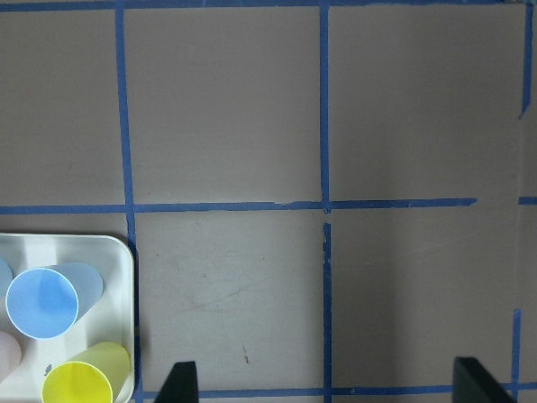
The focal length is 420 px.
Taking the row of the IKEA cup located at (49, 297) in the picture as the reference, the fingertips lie below it.
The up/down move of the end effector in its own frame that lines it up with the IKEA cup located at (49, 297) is 7.1 centimetres down.
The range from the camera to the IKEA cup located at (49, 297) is 48.2 centimetres.
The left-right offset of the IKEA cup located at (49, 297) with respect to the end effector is 29.4 centimetres left.
